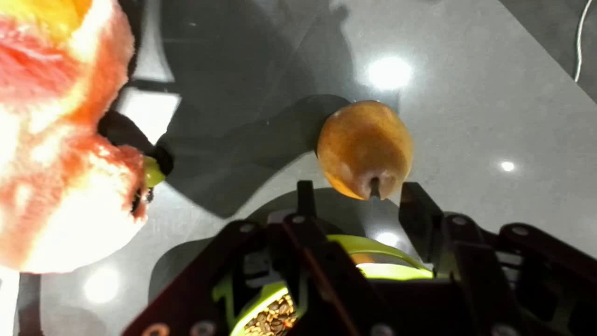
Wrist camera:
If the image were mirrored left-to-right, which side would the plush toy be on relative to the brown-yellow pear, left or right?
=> right
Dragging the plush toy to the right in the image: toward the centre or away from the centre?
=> toward the centre
